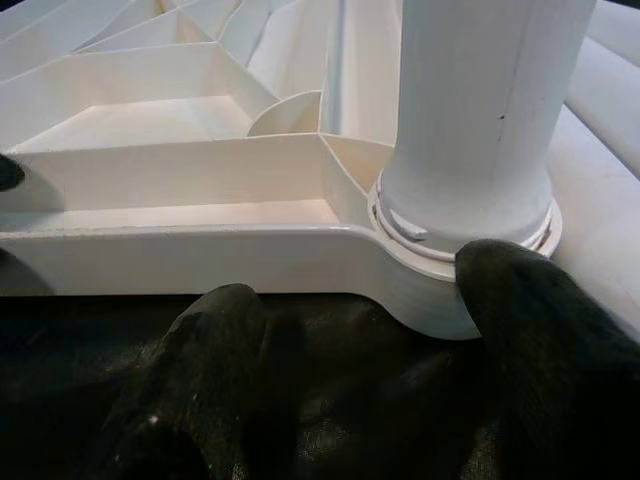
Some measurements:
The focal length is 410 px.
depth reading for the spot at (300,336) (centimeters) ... 11.9
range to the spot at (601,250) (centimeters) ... 9.9
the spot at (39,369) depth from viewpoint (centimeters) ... 12.0
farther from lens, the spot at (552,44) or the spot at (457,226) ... spot at (457,226)
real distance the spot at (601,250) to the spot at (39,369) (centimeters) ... 15.7
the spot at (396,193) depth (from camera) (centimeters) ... 9.9
